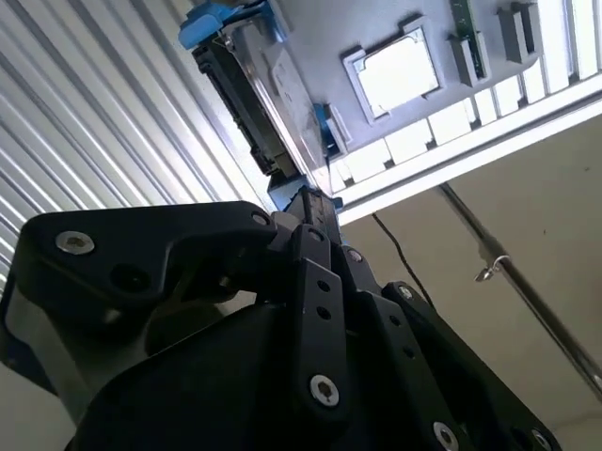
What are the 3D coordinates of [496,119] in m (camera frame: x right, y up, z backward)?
(0.167, 0.088, -0.313)

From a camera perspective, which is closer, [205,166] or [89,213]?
[89,213]

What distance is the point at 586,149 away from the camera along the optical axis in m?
1.163

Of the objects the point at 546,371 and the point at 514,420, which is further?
the point at 546,371

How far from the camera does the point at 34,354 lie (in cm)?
7.4

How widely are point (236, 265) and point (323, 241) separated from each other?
28 mm

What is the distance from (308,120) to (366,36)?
92 mm

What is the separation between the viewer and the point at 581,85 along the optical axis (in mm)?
297

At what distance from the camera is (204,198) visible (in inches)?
14.00

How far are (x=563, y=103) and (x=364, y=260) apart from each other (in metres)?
0.289

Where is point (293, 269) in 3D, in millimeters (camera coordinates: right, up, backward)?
(-2, -12, -101)

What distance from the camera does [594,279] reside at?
56.72 inches

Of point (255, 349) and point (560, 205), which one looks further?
point (560, 205)

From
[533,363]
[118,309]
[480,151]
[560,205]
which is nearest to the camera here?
[118,309]

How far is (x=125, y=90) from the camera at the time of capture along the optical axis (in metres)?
0.301

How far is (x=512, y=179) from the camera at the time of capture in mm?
1222

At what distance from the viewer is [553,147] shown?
116.0 centimetres

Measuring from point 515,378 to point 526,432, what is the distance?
2137 millimetres

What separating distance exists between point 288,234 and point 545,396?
2.351m

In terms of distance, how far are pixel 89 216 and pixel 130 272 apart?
0.055 ft

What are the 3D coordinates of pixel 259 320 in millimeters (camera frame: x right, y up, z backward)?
(-9, -22, -84)

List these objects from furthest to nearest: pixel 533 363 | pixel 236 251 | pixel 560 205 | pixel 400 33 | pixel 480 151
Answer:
pixel 533 363 > pixel 560 205 > pixel 480 151 > pixel 400 33 > pixel 236 251

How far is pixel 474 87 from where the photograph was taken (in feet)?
0.942
